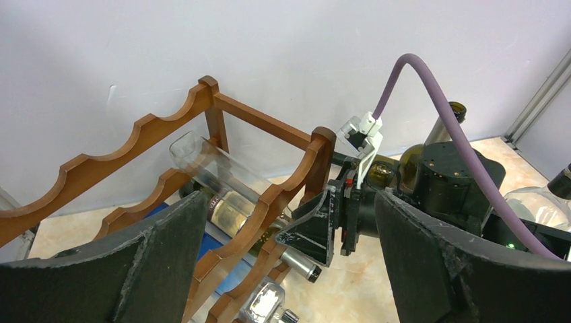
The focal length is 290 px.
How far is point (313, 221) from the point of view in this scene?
1.078 feet

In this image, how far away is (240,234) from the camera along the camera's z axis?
29.6cm

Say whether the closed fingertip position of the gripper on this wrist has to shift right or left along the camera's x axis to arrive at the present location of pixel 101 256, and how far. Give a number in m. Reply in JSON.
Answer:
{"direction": "left", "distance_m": 0.046}

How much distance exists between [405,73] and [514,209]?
312mm

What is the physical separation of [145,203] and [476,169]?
0.436 metres

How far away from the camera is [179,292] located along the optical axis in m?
0.113

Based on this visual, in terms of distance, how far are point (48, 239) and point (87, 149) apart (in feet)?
0.652

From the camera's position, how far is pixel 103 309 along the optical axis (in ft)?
0.223

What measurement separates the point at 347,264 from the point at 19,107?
0.582 metres

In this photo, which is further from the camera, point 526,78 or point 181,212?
point 526,78

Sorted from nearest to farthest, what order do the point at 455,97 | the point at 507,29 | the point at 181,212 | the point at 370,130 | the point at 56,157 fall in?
the point at 181,212 < the point at 370,130 < the point at 56,157 < the point at 507,29 < the point at 455,97

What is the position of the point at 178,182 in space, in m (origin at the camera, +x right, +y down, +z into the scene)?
(-0.185, 0.035, 0.480)

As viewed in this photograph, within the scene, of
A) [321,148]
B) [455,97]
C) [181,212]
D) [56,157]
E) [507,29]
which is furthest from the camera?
[455,97]

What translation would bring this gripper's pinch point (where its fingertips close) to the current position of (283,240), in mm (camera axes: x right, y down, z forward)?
(-8, 80, 217)

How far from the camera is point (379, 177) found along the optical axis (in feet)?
1.992

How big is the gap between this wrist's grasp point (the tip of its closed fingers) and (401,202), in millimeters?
54

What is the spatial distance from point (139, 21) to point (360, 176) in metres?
0.359

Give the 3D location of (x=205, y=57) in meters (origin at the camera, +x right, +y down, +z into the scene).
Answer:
(-0.132, -0.162, 0.452)

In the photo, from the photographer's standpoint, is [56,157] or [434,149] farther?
[56,157]

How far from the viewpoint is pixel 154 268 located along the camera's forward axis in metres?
0.093

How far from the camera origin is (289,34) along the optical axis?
462mm

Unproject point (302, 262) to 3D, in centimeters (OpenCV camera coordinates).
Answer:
(2.1, 16.9, 48.4)

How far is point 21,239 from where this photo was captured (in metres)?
0.552

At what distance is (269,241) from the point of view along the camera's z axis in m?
0.390

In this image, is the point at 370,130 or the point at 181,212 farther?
the point at 370,130

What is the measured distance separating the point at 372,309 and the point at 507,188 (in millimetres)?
452

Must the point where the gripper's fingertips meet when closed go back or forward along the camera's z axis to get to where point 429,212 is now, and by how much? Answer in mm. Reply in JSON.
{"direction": "forward", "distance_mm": 135}
